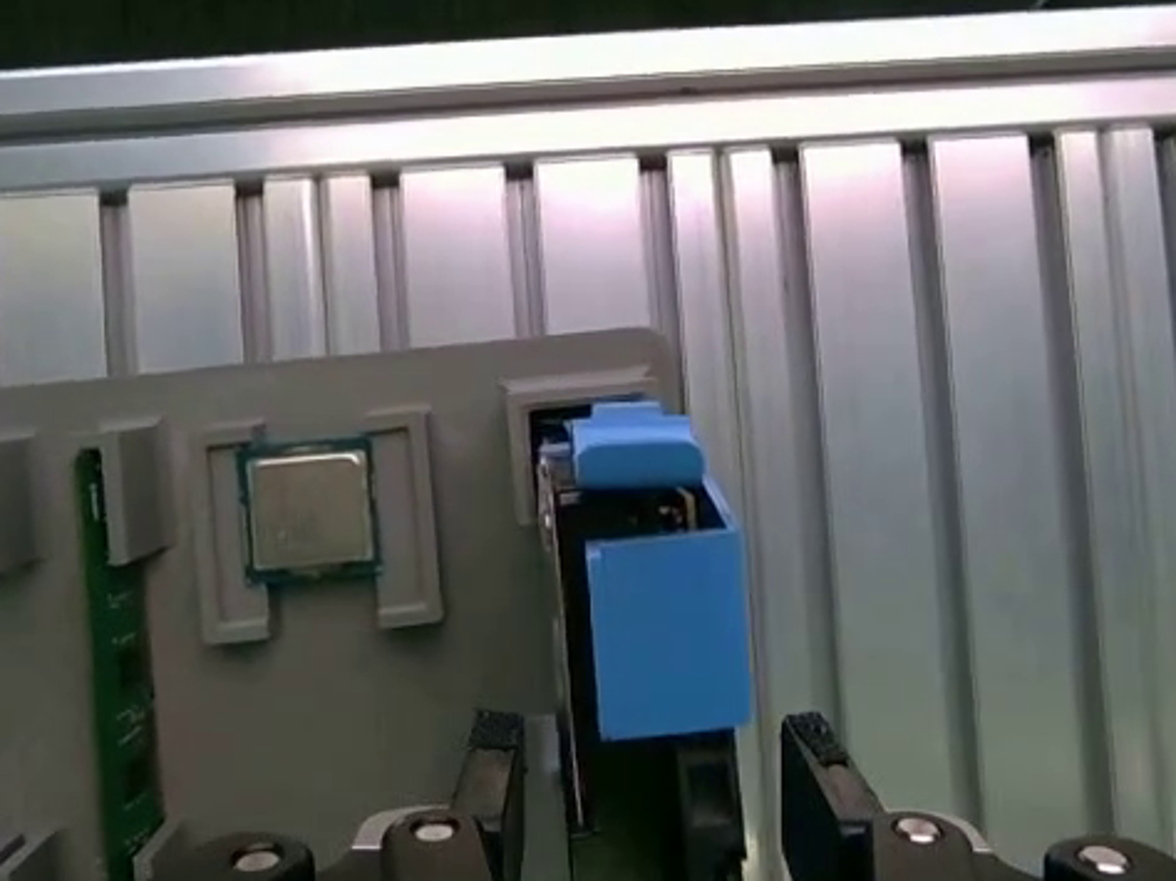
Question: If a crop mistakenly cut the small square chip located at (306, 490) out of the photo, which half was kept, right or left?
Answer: right

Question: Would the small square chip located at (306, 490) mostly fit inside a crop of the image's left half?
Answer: yes

